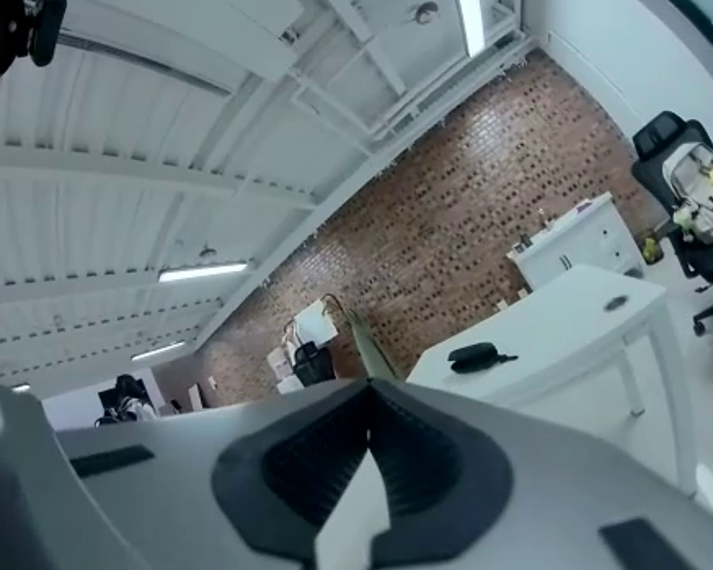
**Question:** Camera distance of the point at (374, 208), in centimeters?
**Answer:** 286.7 cm.

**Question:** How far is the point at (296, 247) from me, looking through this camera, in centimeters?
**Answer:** 352.7 cm.

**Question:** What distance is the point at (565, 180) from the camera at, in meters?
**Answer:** 1.818 m.

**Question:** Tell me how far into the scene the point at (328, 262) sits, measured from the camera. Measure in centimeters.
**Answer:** 329.5 cm.

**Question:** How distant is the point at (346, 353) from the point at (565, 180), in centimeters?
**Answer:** 325.7 cm.

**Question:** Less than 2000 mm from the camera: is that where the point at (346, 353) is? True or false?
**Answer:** False.

